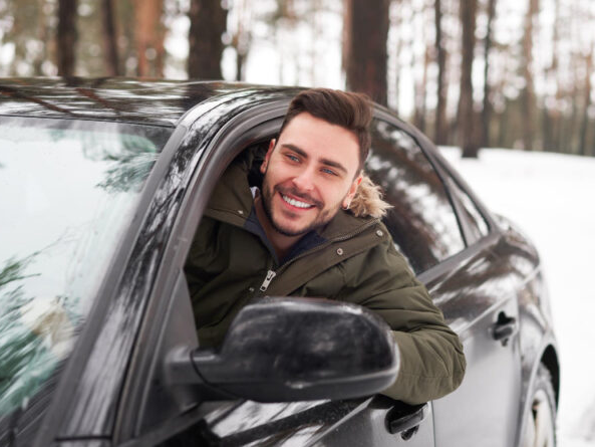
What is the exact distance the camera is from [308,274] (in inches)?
78.5

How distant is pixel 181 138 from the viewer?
6.24 ft

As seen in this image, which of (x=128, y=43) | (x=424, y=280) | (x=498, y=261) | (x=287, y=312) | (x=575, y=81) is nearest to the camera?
(x=287, y=312)

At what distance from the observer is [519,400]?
299 centimetres

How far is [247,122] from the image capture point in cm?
211

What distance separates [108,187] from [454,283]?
135 cm

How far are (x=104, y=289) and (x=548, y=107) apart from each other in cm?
6114

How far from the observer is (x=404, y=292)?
2.07m

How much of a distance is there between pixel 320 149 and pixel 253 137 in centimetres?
19

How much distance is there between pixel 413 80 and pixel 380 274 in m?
55.3

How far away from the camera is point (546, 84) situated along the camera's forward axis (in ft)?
193

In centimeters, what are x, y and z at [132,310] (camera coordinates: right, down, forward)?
(-29, 15, 152)

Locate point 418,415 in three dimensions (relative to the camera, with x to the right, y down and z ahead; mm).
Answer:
(303, 477, 2131)

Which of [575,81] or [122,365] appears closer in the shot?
[122,365]

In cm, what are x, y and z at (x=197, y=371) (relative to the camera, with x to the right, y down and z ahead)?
(-17, 26, 150)

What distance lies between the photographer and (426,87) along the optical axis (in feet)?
173

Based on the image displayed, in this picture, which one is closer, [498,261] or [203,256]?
[203,256]

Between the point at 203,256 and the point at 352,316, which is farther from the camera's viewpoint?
the point at 203,256

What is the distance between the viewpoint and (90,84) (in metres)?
2.54

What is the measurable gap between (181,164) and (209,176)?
0.22ft

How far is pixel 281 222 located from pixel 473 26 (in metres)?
26.7

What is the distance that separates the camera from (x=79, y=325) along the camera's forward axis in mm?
1578

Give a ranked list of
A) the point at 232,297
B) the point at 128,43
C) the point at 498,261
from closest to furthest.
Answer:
1. the point at 232,297
2. the point at 498,261
3. the point at 128,43
